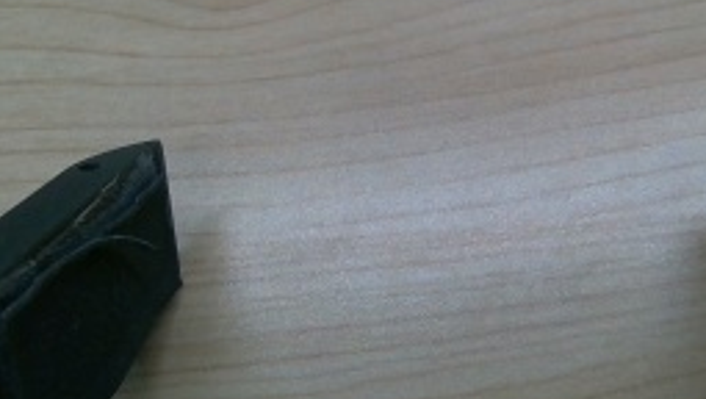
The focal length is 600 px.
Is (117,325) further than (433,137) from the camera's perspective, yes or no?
No

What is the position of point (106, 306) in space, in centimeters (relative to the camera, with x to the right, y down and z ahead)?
(-3.2, 1.4, 8.4)

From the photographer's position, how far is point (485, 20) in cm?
14.4

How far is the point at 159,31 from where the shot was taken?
0.501ft

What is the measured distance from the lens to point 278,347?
12.4 centimetres

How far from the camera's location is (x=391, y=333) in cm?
12.2

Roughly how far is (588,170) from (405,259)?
4.5 cm

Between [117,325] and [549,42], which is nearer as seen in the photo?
[117,325]

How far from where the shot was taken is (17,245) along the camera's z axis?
0.072 meters

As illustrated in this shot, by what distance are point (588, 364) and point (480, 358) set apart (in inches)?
0.83

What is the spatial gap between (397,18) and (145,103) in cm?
6.4

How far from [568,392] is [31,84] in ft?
0.462

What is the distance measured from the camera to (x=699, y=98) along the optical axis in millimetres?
132

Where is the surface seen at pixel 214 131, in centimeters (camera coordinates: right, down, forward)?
(-3.2, -1.6, 14.2)

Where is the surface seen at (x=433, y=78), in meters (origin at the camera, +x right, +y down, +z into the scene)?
(0.019, -0.029, 0.140)

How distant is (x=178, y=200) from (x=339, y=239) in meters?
0.038

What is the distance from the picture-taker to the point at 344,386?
120 millimetres

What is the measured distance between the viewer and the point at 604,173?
0.128 metres

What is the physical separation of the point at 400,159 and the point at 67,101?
0.081m

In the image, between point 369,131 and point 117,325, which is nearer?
point 117,325

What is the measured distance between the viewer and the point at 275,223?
0.436 feet
